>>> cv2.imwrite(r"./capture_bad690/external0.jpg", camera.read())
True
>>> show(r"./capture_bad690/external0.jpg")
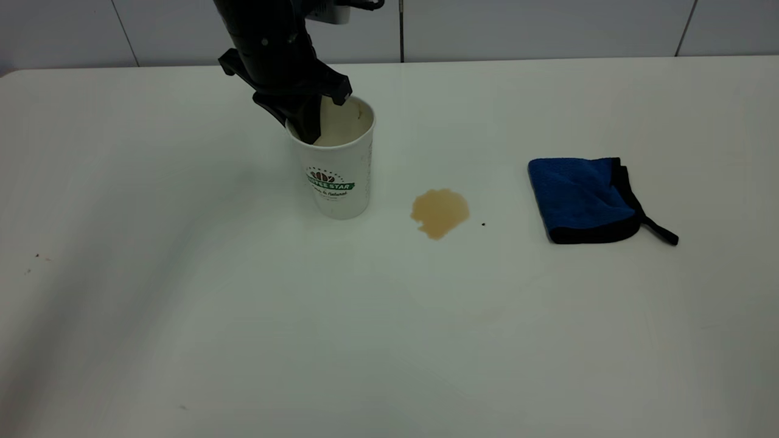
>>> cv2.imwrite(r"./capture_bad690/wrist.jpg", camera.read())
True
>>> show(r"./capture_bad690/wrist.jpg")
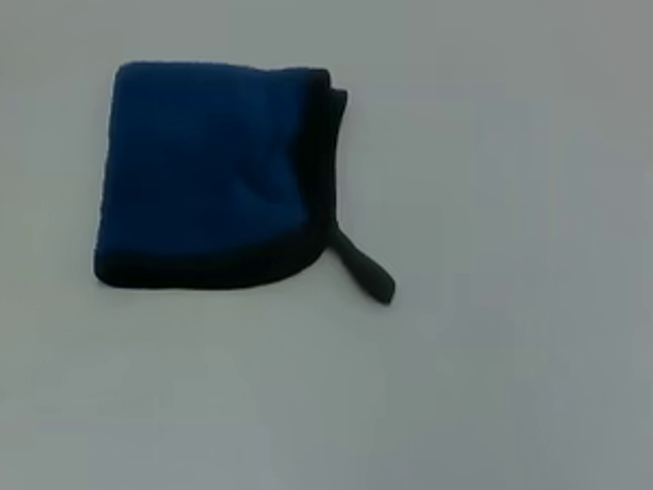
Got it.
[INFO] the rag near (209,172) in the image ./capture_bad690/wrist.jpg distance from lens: 23.6 inches
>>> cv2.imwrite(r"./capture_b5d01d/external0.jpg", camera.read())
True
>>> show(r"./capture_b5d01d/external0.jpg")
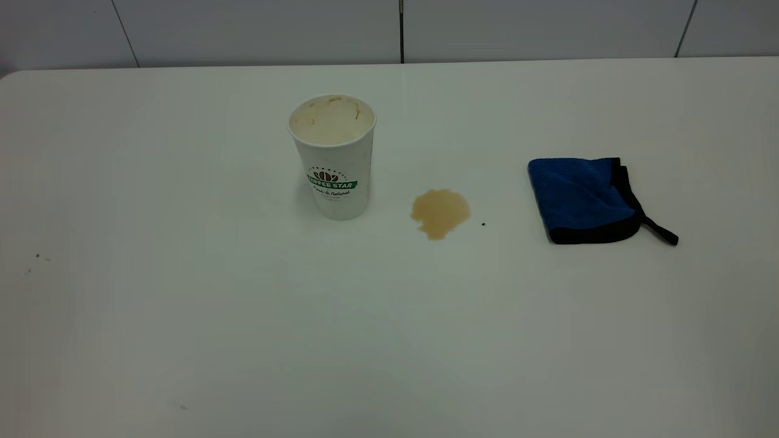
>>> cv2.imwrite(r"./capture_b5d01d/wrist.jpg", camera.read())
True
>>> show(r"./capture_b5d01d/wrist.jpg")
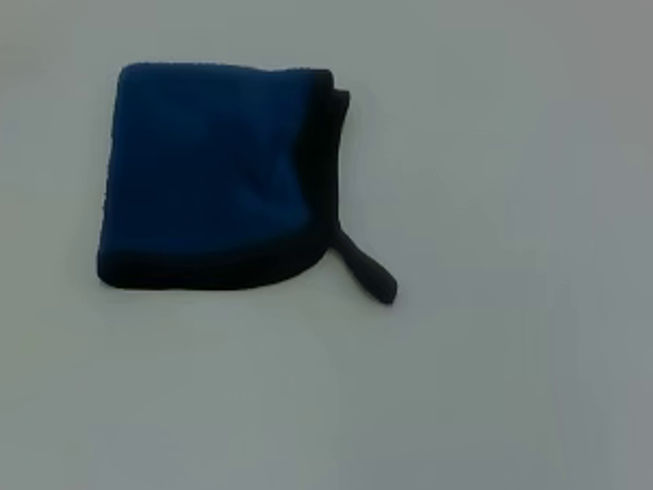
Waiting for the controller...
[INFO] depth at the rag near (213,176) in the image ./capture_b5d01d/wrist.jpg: 23.6 inches
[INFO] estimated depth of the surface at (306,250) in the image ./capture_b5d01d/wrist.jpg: 22.8 inches
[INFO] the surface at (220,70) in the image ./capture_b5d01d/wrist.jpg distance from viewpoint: 25.0 inches
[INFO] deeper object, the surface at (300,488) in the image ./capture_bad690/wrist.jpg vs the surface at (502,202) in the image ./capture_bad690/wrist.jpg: the surface at (502,202) in the image ./capture_bad690/wrist.jpg
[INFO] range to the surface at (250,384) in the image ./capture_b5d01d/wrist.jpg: 21.4 inches
